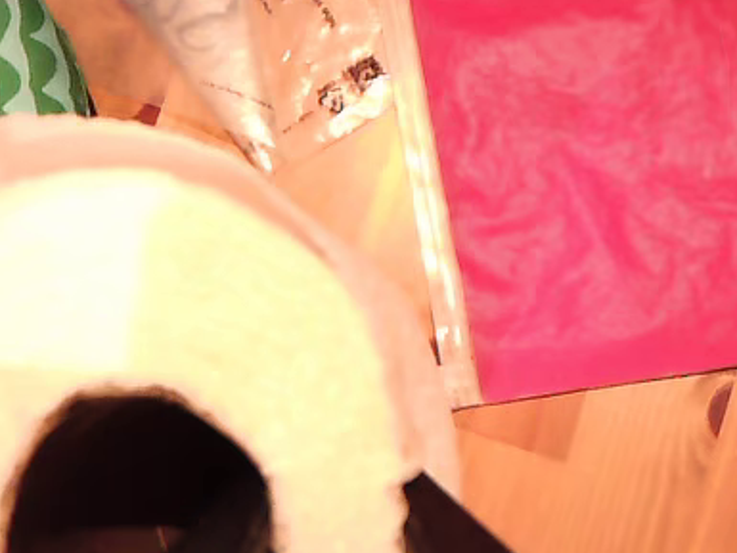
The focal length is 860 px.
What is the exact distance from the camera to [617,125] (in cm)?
31.9

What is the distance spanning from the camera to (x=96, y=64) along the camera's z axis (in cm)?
34.6

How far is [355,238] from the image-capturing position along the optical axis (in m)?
0.325

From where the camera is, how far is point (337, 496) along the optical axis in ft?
0.341

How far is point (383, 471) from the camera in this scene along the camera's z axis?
0.106 m

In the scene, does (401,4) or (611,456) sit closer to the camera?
(611,456)

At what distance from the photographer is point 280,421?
10.4cm

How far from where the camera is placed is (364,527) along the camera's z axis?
0.104 metres

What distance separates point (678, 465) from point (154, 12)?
0.849 feet

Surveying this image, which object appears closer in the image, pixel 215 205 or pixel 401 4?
pixel 215 205

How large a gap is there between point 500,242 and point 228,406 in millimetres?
226

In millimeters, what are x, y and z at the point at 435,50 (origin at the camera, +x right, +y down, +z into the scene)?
(25, -85, 332)

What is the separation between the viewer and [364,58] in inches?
13.16

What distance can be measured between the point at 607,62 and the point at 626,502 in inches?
6.13

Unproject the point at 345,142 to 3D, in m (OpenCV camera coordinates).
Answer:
(-0.009, -0.051, 0.331)

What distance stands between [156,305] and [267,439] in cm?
2.1

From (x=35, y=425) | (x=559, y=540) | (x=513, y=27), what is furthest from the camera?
(x=513, y=27)

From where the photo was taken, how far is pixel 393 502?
0.112m

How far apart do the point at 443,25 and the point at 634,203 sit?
0.318ft

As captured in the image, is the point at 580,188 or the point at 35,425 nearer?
the point at 35,425

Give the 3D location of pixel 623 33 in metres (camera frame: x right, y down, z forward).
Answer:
(0.092, -0.088, 0.324)

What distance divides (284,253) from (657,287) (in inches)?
8.98

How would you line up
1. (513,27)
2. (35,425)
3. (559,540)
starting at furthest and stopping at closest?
(513,27) > (559,540) > (35,425)
